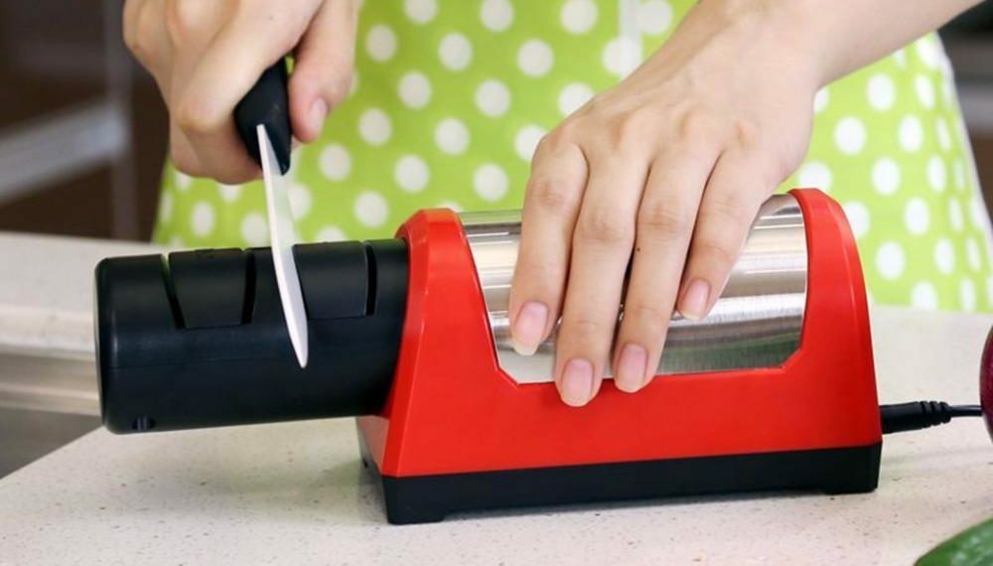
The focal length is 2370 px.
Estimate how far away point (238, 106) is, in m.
0.83
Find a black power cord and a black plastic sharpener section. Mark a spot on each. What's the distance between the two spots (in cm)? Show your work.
Black power cord: at (922, 414), depth ~ 80.6 cm
Black plastic sharpener section: at (242, 335), depth ~ 74.5 cm
Gap in the image plane ~ 22.6 cm
Depth gap = 80.6 - 74.5 = 6.1 cm
Straight-line distance = sqrt(gap in the image plane**2 + depth gap**2) = sqrt(22.6**2 + 6.1**2) = 23.4 cm
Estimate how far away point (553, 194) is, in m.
0.77
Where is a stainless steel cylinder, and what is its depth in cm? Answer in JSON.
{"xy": [687, 344], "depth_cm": 75.6}
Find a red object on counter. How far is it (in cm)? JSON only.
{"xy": [617, 423], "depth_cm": 76.1}
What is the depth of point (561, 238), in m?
0.76
